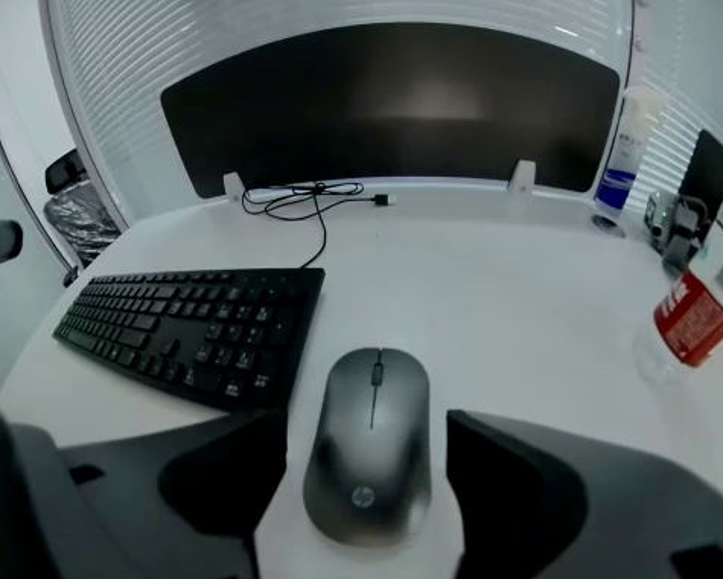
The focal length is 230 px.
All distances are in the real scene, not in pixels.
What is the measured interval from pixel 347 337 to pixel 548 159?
44.4cm

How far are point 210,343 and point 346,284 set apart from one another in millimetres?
126

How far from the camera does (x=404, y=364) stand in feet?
0.43

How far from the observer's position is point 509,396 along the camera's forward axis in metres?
0.12

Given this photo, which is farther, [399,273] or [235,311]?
[399,273]

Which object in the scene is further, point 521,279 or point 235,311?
point 521,279

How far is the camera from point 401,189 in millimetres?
365

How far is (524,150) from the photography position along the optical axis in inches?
11.99

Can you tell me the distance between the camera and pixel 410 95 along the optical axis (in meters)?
0.28

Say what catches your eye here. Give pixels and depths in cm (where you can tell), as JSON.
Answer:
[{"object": "keyboard", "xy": [191, 326], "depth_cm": 16.5}, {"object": "mouse", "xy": [370, 436]}, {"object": "white desk", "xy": [521, 291], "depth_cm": 18.7}]

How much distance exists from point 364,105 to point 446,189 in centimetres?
18.6

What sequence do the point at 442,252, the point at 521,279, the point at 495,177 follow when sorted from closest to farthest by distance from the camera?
the point at 521,279 < the point at 442,252 < the point at 495,177

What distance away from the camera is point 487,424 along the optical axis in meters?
0.06

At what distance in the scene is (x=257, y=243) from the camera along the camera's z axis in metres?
0.29

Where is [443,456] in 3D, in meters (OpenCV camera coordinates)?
(0.046, 0.093, 0.107)

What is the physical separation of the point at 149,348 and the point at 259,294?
11.2 centimetres

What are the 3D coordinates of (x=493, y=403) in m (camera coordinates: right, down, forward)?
(0.084, 0.071, 0.124)

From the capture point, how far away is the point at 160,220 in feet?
1.47
